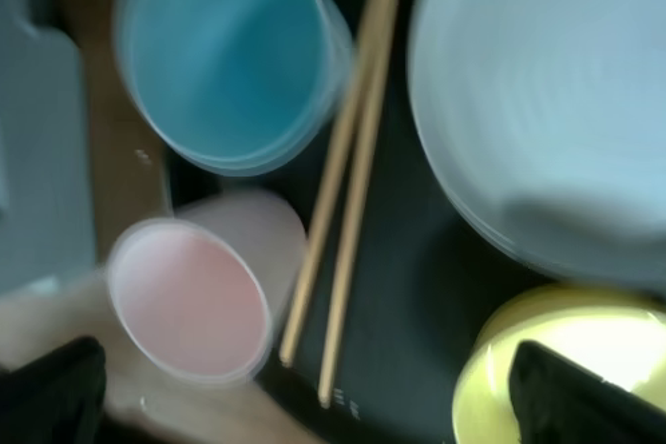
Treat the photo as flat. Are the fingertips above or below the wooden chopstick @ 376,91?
Below
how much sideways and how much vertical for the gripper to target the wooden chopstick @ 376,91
3.4 cm right, 3.2 cm up
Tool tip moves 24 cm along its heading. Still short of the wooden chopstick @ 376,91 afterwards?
No
